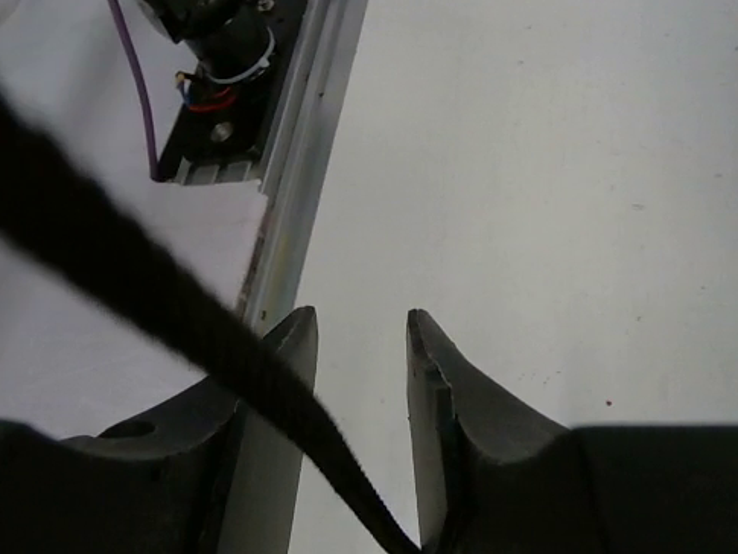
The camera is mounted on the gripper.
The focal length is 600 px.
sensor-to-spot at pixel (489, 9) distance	0.443 meters
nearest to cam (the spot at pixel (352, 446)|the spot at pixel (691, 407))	The spot at pixel (691, 407)
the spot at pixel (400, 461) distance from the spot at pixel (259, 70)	0.337 meters
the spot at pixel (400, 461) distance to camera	0.305 meters
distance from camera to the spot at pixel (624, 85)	0.364 meters
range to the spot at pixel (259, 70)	0.486 meters
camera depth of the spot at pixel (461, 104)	0.407 meters
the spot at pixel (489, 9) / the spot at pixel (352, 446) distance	0.334 meters
